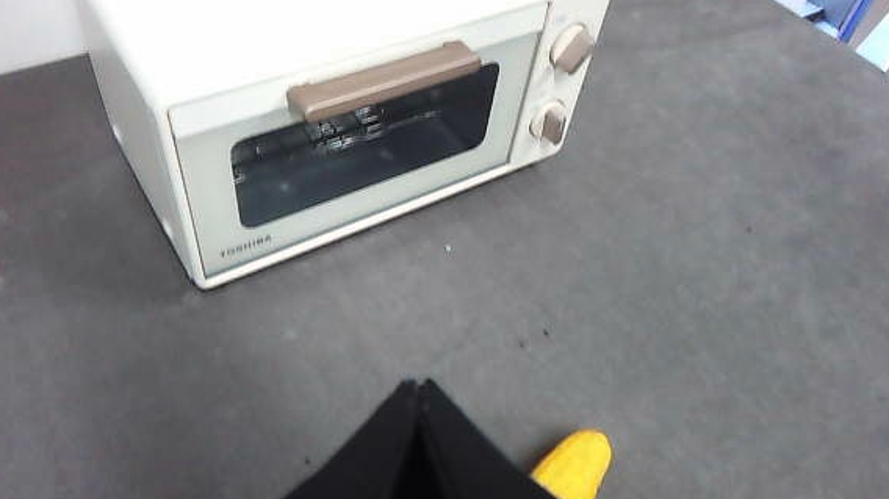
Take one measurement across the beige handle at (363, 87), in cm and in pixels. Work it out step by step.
Real size: about 13.3 cm
Edges: (291, 108), (476, 55)
Size in the image = sqrt((476 - 291)^2 + (108 - 55)^2) = 192 px
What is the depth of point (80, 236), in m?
0.614
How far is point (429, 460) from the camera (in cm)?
10.6
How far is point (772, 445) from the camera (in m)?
0.531
